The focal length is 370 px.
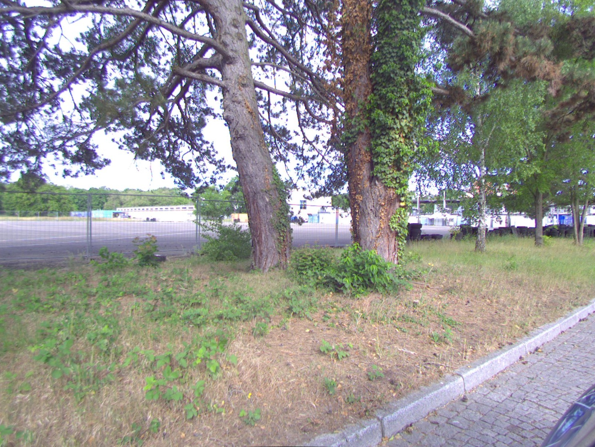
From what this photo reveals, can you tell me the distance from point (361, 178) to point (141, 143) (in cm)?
912

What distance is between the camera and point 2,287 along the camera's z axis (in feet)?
18.9

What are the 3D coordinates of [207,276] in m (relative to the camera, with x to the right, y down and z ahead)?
(-1.79, 1.01, 7.33)

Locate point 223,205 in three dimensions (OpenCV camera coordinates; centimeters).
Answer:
(-250, -60, 1242)

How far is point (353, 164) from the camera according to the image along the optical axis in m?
6.45

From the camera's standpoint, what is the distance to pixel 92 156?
11399mm

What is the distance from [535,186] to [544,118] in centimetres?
1122

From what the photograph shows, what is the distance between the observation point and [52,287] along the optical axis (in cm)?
500

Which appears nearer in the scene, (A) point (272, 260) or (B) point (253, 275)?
(B) point (253, 275)

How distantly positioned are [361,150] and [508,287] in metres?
3.76

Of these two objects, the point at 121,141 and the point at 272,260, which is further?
the point at 121,141

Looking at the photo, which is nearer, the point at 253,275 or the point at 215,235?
the point at 253,275

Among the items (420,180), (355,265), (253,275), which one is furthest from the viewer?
(420,180)

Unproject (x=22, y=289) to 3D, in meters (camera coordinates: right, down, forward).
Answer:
(-3.75, 0.87, 4.97)

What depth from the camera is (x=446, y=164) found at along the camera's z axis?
47.4 feet

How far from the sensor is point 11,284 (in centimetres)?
569

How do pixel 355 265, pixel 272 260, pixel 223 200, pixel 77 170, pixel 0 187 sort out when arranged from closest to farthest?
pixel 355 265, pixel 272 260, pixel 0 187, pixel 77 170, pixel 223 200

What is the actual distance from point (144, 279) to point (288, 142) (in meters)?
7.04

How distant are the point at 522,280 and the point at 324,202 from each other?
7.52 metres

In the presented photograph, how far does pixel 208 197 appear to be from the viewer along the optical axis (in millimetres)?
11996

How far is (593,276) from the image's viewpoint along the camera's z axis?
885cm

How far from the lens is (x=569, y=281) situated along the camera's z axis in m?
7.89

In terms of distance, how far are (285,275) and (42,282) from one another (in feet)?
13.2
